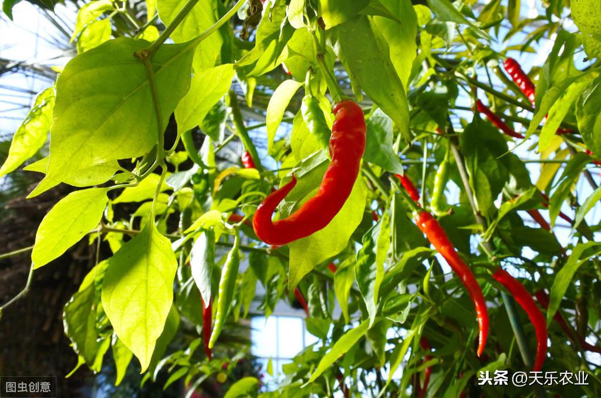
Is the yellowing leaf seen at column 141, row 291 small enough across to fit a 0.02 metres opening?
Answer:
nope
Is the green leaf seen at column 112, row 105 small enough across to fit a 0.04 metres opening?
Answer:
nope
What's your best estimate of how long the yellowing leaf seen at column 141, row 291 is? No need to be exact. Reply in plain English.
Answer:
I'd put the yellowing leaf seen at column 141, row 291 at 0.08 metres.
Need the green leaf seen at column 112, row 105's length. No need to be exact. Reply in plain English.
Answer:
I'd guess 0.11 metres.
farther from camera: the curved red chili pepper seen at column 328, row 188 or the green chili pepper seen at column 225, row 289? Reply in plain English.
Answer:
It would be the green chili pepper.
